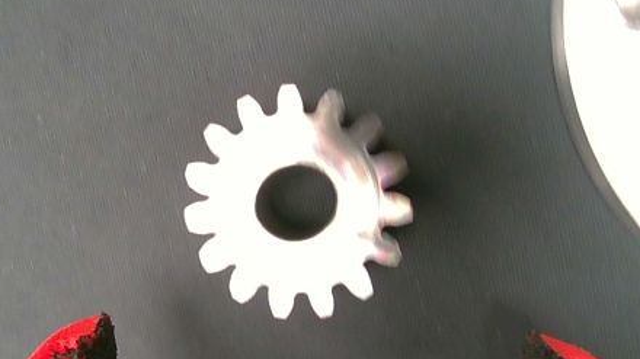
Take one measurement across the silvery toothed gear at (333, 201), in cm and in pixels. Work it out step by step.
Real span ≈ 3.8 cm
Edges: (200, 201), (409, 201)
Apparent span = 409 − 200 = 209 px
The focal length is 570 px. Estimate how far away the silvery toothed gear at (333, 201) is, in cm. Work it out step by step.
Depth = focal length × real span / apparent span = 570 × 3.8 / 209 = 10.4 cm
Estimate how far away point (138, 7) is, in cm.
12.5
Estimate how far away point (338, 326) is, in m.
0.127
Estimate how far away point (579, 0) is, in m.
0.110
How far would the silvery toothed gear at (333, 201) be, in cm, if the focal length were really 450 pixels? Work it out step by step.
Depth = focal length × real span / apparent span = 450 × 3.8 / 209 = 8.2 cm
